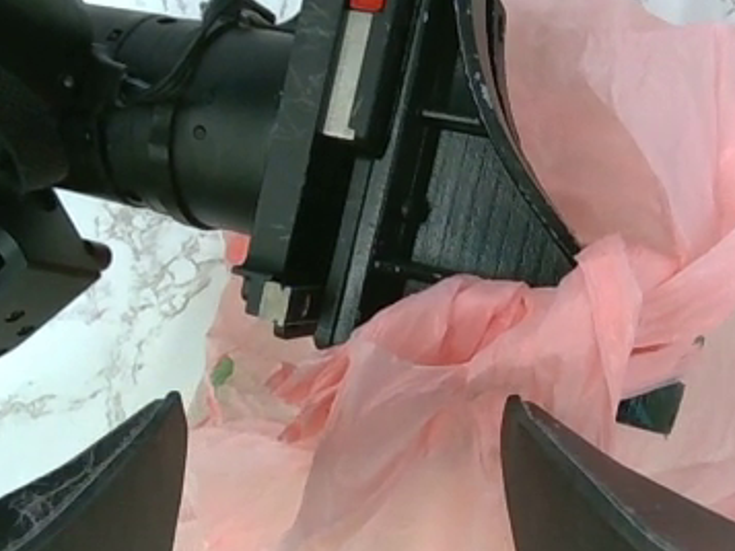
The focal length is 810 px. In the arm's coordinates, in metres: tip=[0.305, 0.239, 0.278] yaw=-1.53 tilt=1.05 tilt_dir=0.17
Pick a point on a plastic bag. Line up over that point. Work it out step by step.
Plastic bag: pixel (357, 519)
Going straight down, the gripper lands at: (367, 422)
Gap right in the picture ≈ -0.007 m
Gap up in the picture ≈ -0.022 m
Picture right, in the arm's axes = (cos(yaw), sin(yaw)) = (cos(-1.53), sin(-1.53)) = (0.041, -0.999)
Picture up, in the arm's axes = (-sin(yaw), cos(yaw)) = (0.999, 0.041)
Move = gap right × picture right + gap up × picture up = -0.007 × (0.041, -0.999) + (-0.022) × (0.999, 0.041) = (-0.022, 0.006) m
Target = tip + move = (0.305, 0.239) + (-0.022, 0.006) = (0.283, 0.245) m
Length of the move = √((-0.022)² + 0.006²) = 0.023 m
Lined up before the move (within 0.02 m)? 0.023 ≥ 0.02, so no
